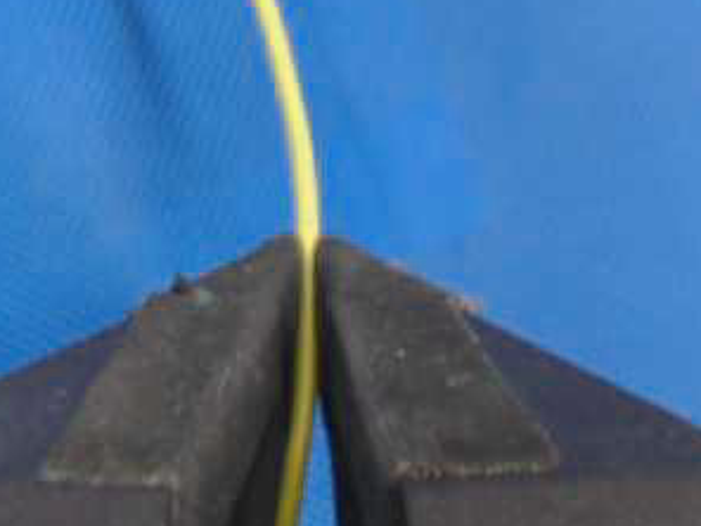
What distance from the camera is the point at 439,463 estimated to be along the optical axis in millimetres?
87

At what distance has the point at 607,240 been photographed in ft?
0.679

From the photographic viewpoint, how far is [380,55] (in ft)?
0.672

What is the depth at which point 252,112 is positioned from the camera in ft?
0.656

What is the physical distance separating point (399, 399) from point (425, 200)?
107 millimetres

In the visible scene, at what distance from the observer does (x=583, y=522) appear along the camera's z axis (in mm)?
77

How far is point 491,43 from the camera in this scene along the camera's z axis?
0.679 ft

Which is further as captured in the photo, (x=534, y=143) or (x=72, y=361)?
(x=534, y=143)

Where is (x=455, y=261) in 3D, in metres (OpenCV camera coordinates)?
(0.014, 0.000, 0.203)

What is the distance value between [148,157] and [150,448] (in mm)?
115

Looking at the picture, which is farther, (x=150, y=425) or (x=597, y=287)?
(x=597, y=287)

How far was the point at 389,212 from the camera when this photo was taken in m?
0.203

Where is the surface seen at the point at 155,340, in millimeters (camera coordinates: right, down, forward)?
(-14, 6, 110)

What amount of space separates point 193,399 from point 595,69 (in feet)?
0.414

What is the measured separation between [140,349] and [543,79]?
113 millimetres

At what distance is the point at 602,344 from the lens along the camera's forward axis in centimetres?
20.6

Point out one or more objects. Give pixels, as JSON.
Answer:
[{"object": "solder", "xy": [268, 22]}]

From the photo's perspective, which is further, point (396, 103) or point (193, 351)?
point (396, 103)
